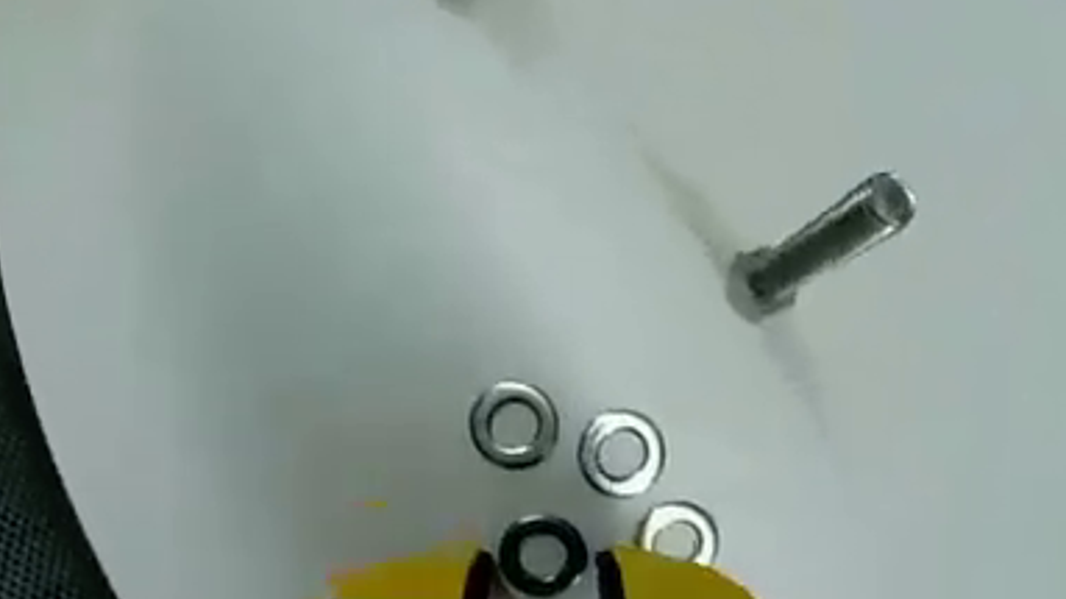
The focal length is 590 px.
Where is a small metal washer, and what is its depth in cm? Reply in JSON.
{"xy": [616, 422], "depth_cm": 12.9}
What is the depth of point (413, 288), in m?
0.14
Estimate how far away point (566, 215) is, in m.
0.14
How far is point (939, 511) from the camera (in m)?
0.12
